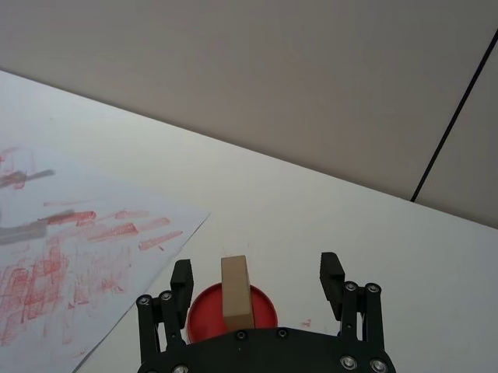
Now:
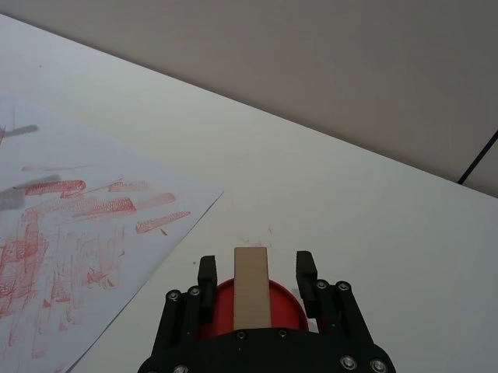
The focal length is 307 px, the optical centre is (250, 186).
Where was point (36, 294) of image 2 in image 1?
[62, 299]
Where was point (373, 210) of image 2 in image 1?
[334, 224]
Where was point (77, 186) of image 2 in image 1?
[89, 216]
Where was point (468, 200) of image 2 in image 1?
[414, 212]
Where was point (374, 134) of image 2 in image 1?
[337, 162]
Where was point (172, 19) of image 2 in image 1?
[163, 76]
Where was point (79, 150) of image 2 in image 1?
[89, 187]
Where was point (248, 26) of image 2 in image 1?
[226, 80]
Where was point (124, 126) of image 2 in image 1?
[125, 166]
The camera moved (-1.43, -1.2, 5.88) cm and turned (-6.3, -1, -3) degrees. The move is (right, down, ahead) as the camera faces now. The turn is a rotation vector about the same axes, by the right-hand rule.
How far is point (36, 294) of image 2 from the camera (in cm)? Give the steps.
In image 1: (62, 299)
Lens distortion: small
Without the rotation = (62, 299) rotated by (6.3, 1, 3) degrees = (70, 252)
Parallax in y = 252 − 294 = -42 px
Pixels from centre = 252 − 186 = 66 px
Depth = (focal length × move down − pixels from centre × move ahead) ÷ parallax = (307 × (-1.2) − 66 × 5.88) ÷ (-42) = (-368.4 − 388.08) ÷ (-42) = -756.48 ÷ (-42) = 18.0 cm
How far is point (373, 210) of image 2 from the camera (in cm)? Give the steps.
In image 1: (334, 224)
Lens distortion: small
Without the rotation = (334, 224) rotated by (6.3, 1, 3) degrees = (338, 195)
Parallax in x = 338 − 373 = -35 px
Pixels from centre = 338 − 250 = 88 px
Depth = (focal length × move right − pixels from centre × move ahead) ÷ parallax = (307 × (-1.43) − 88 × 5.88) ÷ (-35) = (-439.01 − 517.44) ÷ (-35) = -956.45 ÷ (-35) = 27.3 cm
